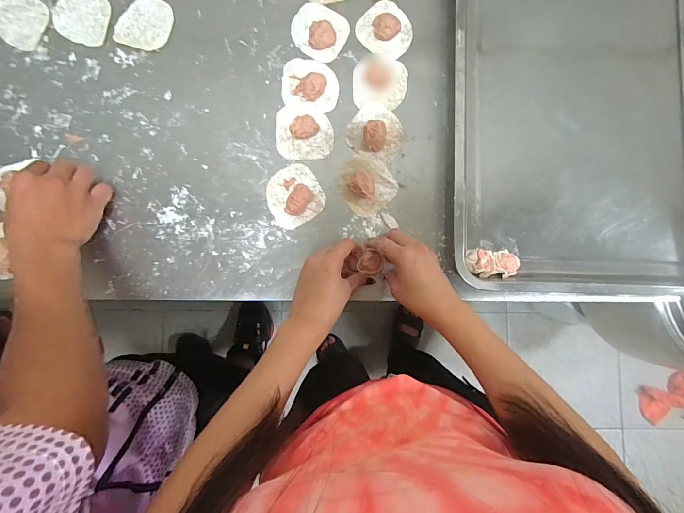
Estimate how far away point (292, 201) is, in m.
0.484
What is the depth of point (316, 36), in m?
0.503
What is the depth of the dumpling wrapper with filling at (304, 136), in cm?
49.9
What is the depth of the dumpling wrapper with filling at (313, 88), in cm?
50.7
